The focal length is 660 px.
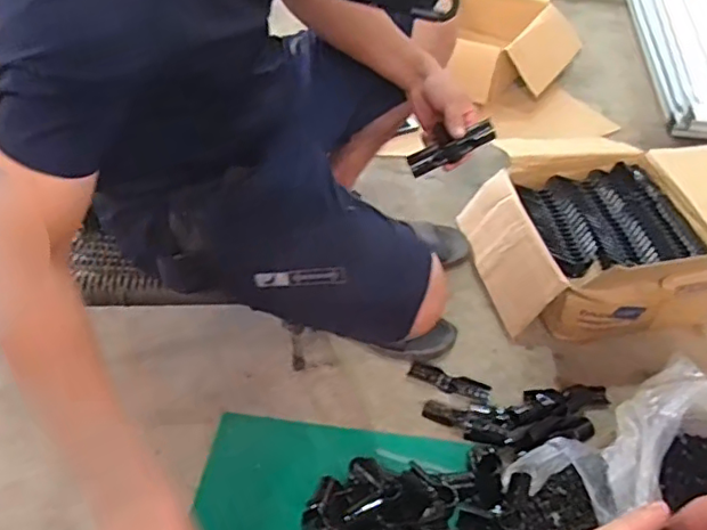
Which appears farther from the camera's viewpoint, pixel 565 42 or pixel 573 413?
pixel 565 42

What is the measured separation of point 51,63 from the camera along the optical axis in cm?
56.5

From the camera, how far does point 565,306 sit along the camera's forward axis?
102.7cm

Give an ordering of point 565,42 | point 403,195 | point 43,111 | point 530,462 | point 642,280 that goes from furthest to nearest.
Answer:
1. point 565,42
2. point 403,195
3. point 642,280
4. point 530,462
5. point 43,111

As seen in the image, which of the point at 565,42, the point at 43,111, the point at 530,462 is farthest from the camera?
the point at 565,42

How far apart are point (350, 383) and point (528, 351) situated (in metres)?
0.291

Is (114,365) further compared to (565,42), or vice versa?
(565,42)

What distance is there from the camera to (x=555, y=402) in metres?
0.952

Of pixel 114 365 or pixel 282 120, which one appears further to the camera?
pixel 114 365

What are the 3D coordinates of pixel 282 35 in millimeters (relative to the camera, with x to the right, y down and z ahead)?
(-115, -372, 1080)

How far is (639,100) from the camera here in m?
1.578

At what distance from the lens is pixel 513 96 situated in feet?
5.056

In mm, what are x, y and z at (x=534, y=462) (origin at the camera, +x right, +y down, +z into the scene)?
(245, 267, 893)

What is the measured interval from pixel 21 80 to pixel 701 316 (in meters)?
0.996

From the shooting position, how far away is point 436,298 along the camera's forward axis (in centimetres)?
68.8

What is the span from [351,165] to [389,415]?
0.417 meters

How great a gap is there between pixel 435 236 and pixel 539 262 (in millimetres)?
218

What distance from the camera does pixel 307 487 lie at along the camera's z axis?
91.1 cm

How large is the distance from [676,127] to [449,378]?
88.3 cm

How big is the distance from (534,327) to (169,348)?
58.0cm

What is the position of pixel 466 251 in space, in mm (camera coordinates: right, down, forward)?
(206, -25, 1199)

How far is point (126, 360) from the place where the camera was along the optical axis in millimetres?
1045

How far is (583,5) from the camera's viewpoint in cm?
201.8
